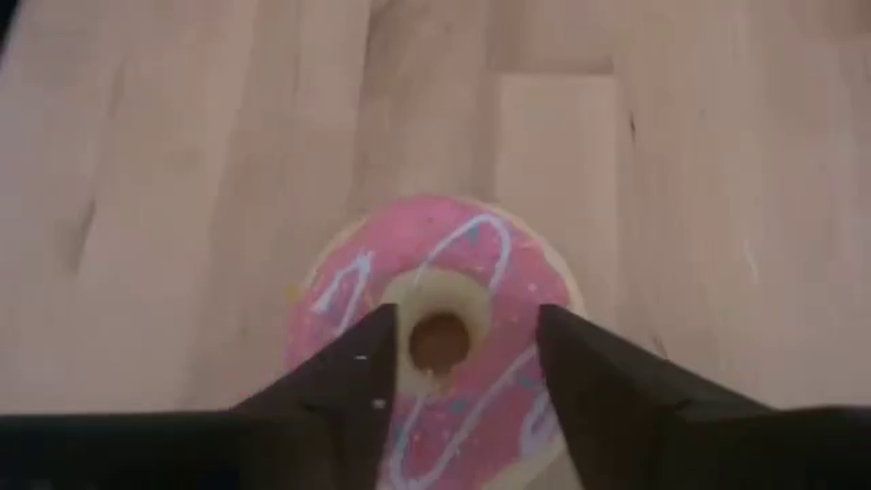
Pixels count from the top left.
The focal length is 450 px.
The pink donut @ (434, 332): how do the jaws need to move on all three axes to get there (centimeters)? Leave out the unit. Use signs: + is right and down and forward. -1.0, 0.7, 0.7
